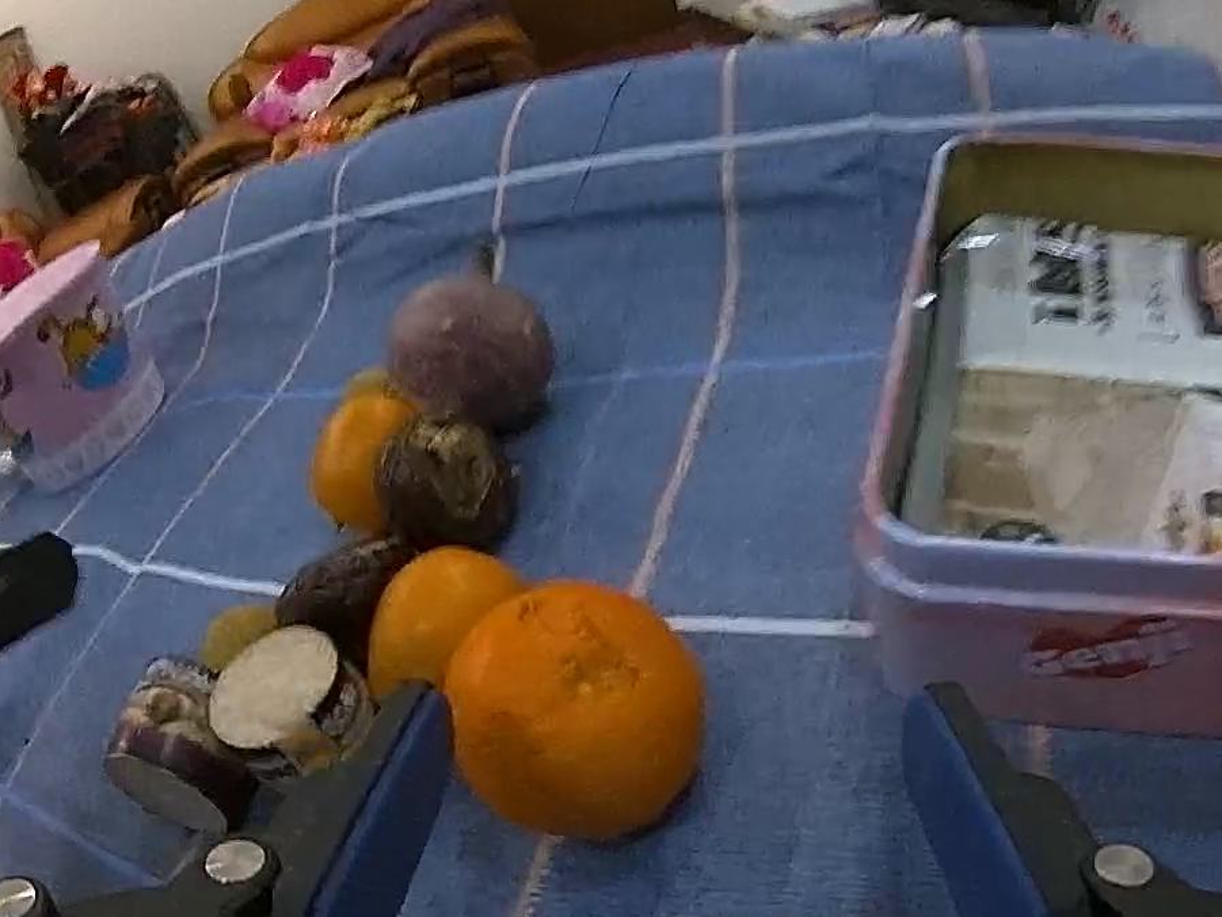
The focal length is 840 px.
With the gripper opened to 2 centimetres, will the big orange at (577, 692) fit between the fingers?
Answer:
No
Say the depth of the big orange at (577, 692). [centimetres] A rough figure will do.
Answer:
13
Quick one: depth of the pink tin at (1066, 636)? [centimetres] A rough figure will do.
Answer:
12
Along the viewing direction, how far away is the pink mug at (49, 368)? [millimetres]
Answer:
284
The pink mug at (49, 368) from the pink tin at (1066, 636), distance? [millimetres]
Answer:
377
